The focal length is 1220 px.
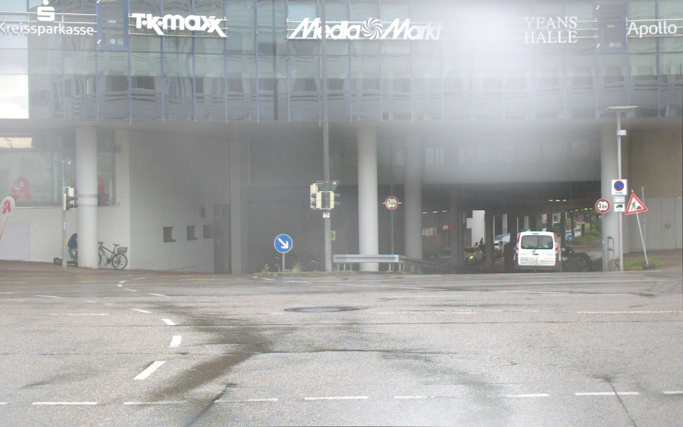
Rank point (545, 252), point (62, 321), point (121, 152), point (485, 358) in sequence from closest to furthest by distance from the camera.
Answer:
point (485, 358) → point (62, 321) → point (545, 252) → point (121, 152)

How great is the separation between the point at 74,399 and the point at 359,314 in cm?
920

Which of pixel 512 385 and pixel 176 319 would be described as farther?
pixel 176 319

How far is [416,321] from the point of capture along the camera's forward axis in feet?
56.3

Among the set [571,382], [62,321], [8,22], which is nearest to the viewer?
[571,382]

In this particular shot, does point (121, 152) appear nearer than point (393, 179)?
Yes

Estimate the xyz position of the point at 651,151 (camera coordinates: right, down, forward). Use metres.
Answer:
(14.09, -2.58, 55.01)

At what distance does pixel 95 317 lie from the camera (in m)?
19.2

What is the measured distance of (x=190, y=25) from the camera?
4499 centimetres

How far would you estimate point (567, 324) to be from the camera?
54.0 feet

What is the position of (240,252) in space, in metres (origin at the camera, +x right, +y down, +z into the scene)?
(-4.86, 2.11, 60.04)

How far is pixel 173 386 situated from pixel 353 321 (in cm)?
710

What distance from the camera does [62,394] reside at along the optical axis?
10.0 meters

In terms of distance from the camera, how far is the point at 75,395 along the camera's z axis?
10144mm

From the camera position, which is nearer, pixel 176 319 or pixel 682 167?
pixel 176 319

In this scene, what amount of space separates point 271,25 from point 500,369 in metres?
36.1

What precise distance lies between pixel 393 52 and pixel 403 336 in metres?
33.2

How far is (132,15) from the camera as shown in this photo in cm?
4757

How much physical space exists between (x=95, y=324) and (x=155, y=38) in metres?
30.9

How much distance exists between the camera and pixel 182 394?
33.1 feet

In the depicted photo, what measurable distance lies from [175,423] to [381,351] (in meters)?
5.15

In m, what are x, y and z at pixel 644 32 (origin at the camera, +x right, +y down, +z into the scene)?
(11.81, -6.78, 47.12)

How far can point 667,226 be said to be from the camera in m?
54.9
